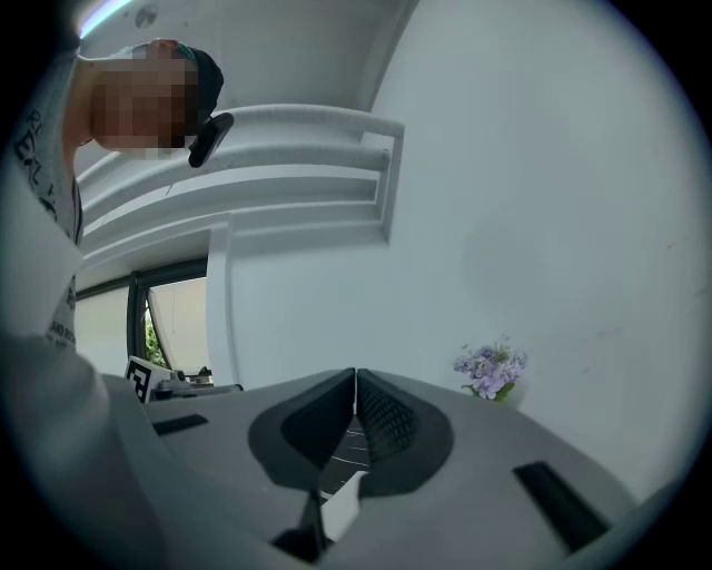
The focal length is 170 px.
Measure how much further back the surface at [443, 331] is relative to the surface at [493, 159]. In inches, please.
13.8 in.

Depth of the surface at [476, 317] from the viewer in inches?
21.1 in.

Depth reading at the surface at [357, 315] in inches?
34.6 in.

Which has more distance from the camera: the surface at [496, 333] or the surface at [345, 189]?
The surface at [345, 189].

distance camera the surface at [219, 187]
In inches, please.
29.2 in.

